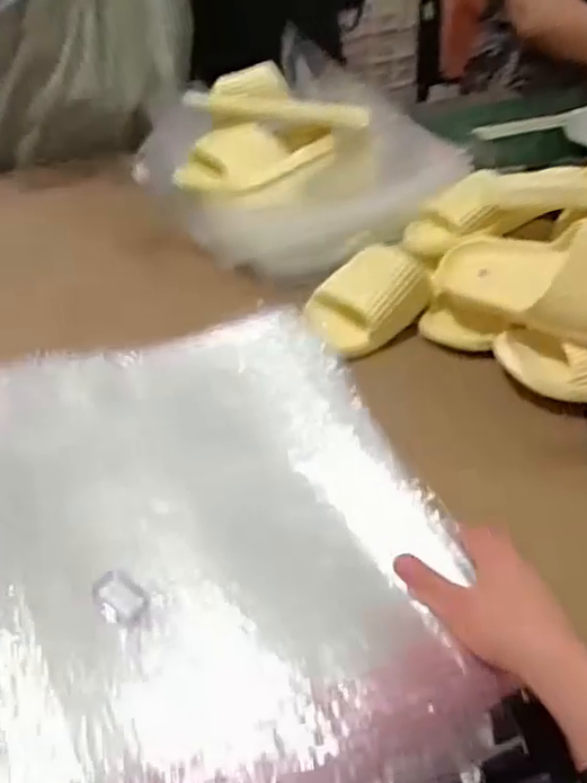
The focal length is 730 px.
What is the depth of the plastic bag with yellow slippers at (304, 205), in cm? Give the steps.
Endpoints: (181, 94), (392, 241)
Real span: about 33.5 cm
Span in pixels = sqrt((392 - 181)^2 + (241 - 94)^2) = 257 px
Distance from the camera = focal length * real span / span in pixels = 730 * 33.5 / 257 = 95.2 cm
